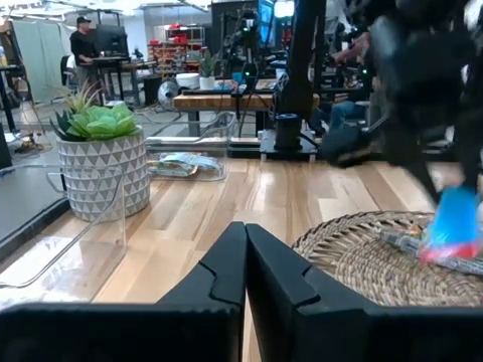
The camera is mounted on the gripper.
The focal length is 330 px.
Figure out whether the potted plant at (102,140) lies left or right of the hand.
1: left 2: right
1: left

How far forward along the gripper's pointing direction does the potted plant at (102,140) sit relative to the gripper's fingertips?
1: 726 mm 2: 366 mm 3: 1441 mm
2: 366 mm

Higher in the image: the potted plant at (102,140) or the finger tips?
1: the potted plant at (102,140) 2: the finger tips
1: the potted plant at (102,140)

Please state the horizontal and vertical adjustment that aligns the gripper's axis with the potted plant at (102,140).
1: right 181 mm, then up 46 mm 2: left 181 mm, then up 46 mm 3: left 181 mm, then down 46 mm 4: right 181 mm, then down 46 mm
3: left 181 mm, then down 46 mm

